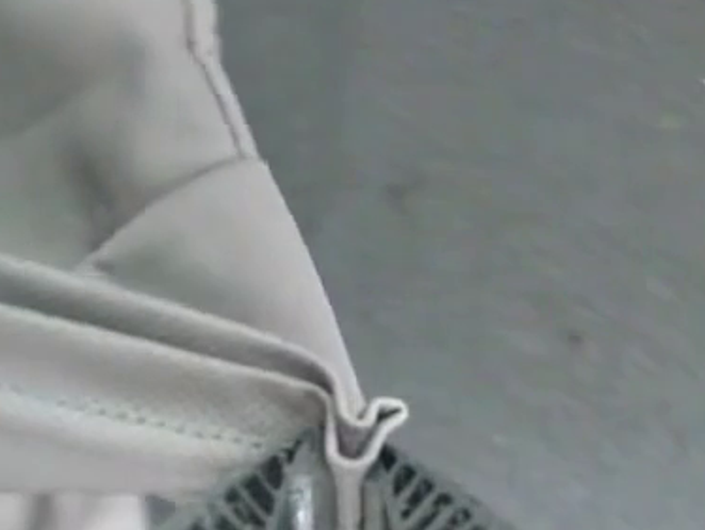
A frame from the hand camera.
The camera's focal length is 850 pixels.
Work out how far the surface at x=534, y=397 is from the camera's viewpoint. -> 0.240 m
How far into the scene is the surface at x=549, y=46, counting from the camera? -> 0.244 m
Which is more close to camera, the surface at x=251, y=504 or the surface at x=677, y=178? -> the surface at x=251, y=504
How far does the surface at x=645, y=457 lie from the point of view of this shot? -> 0.245 m
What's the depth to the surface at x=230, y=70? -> 0.230 m
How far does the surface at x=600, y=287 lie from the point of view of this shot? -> 0.244 m
